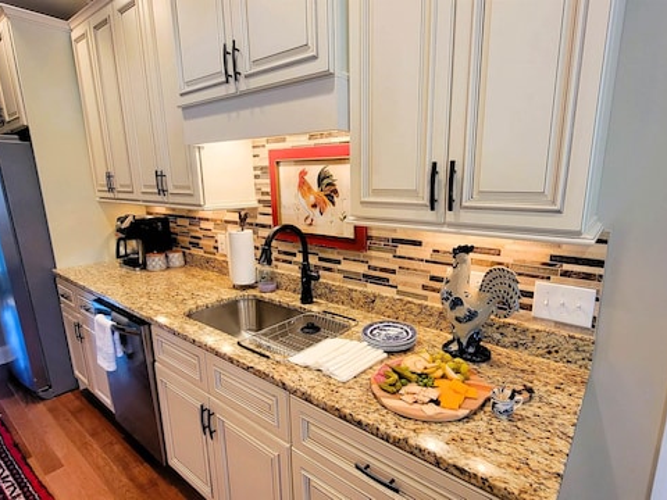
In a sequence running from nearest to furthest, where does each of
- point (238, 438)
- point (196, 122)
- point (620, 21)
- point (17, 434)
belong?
point (620, 21) < point (238, 438) < point (196, 122) < point (17, 434)

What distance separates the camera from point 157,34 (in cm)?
179

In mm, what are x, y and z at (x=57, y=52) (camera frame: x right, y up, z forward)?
(-1728, 1252, 2411)

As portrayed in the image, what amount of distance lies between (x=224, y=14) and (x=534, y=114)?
1.17 meters

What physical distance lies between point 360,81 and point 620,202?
831 mm

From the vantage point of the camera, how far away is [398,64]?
1.01 m

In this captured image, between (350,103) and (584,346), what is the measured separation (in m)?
1.05

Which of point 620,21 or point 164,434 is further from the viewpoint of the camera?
point 164,434

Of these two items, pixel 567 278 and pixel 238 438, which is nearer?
pixel 567 278

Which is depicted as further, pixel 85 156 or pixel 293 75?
pixel 85 156

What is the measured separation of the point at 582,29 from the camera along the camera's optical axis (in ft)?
2.37

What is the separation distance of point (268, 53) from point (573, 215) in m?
1.08

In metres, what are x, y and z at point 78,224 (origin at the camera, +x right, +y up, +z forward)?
(-1.73, 0.18, 2.60)

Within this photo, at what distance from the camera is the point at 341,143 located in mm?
1532

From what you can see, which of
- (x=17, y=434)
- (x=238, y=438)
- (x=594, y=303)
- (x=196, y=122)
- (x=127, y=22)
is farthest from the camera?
(x=17, y=434)

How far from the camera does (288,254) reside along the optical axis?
1.90 m

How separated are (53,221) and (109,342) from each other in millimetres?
1137

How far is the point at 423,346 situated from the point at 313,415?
455 mm

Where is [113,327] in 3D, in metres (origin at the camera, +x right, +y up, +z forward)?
(-1.06, -0.37, 1.83)

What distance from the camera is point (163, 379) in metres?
1.66

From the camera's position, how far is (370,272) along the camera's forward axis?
1573 millimetres

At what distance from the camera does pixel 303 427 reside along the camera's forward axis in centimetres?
109

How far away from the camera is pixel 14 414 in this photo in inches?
97.6
